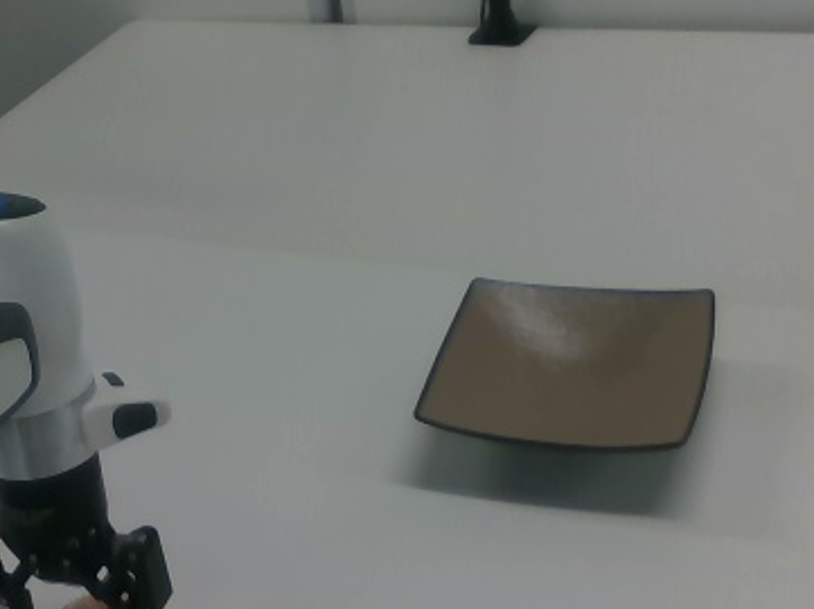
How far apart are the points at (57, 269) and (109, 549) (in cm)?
20.8
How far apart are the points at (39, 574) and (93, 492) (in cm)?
8.6
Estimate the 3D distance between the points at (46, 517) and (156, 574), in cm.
9.1
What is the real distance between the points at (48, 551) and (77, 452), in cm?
9.9
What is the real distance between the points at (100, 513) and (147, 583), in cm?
5.7
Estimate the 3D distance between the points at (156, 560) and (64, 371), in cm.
16.0
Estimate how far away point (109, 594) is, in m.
0.934
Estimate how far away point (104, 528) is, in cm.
93.0
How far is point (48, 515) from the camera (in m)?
0.895
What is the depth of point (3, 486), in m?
0.895
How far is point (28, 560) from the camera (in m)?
0.941
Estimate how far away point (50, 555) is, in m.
0.943
